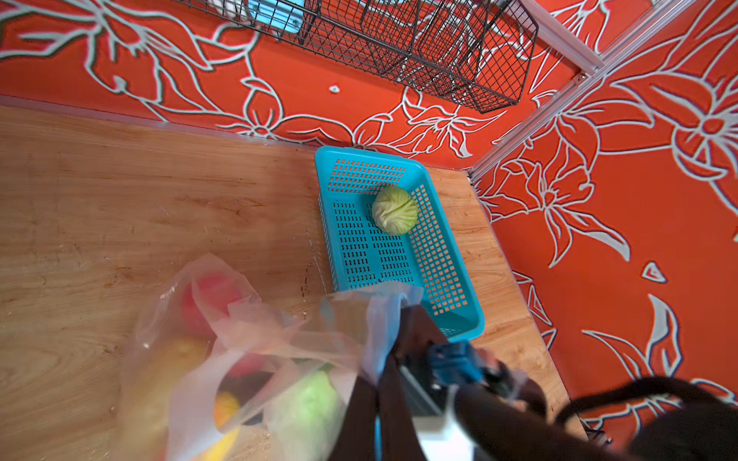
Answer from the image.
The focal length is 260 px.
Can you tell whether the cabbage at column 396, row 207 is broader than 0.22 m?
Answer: No.
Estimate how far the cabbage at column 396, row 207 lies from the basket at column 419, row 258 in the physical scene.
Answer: 0.126 m.
